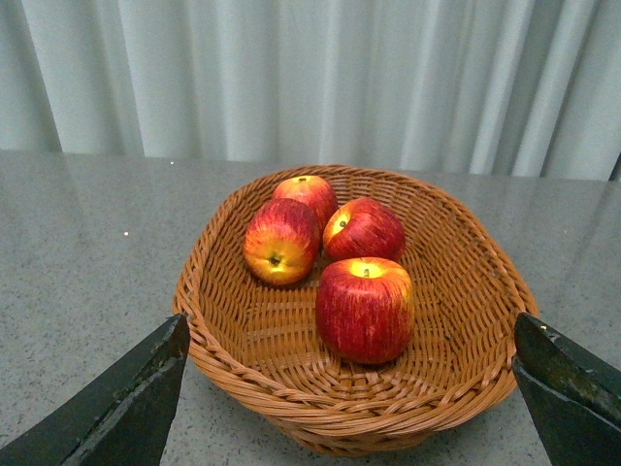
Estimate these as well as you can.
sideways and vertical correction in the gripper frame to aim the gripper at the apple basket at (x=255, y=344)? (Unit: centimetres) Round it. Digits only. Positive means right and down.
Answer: -5, 13
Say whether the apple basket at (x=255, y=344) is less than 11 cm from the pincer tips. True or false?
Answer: false
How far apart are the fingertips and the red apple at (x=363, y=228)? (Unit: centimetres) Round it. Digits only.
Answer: 22
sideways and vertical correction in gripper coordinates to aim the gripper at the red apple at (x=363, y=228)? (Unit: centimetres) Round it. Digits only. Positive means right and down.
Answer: 3, 8
